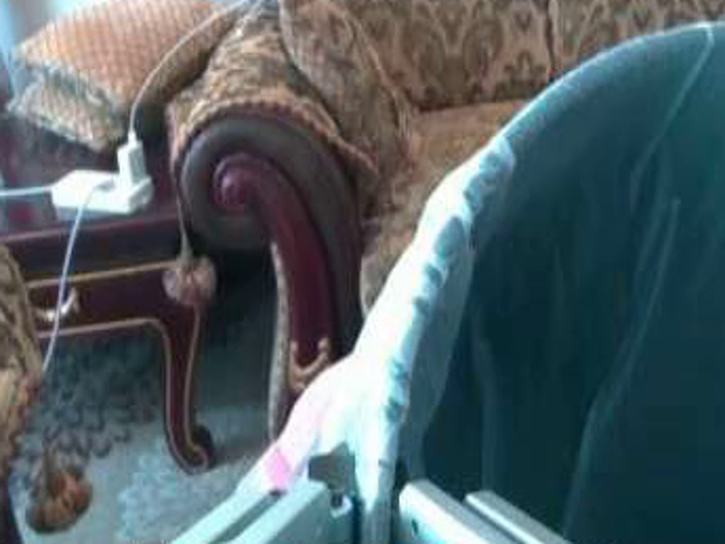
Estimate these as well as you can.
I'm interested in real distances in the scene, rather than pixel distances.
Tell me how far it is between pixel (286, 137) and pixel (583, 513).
90.0 cm or so.

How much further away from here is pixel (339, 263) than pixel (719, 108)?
The gap is 96.6 cm.

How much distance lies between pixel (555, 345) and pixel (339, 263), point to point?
That's roughly 94.9 cm.

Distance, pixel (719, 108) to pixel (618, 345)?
My estimate is 7.0 cm.

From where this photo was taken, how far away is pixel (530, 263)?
About 22.7 cm.

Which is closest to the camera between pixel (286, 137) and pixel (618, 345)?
Pixel (618, 345) is nearer the lens.

